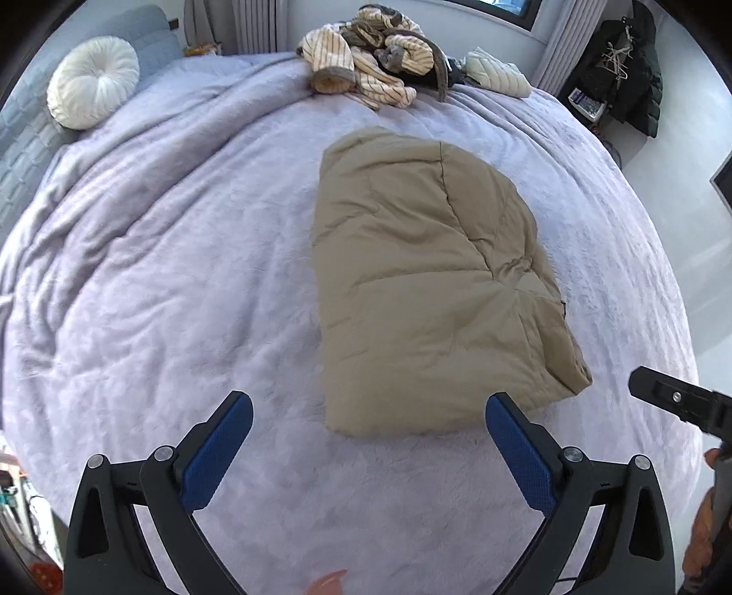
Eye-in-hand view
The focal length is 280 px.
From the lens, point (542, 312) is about 244 mm away.
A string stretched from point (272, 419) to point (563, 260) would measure 532 mm.
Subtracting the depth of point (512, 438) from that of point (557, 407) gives 231 mm.
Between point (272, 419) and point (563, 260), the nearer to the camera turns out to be point (272, 419).
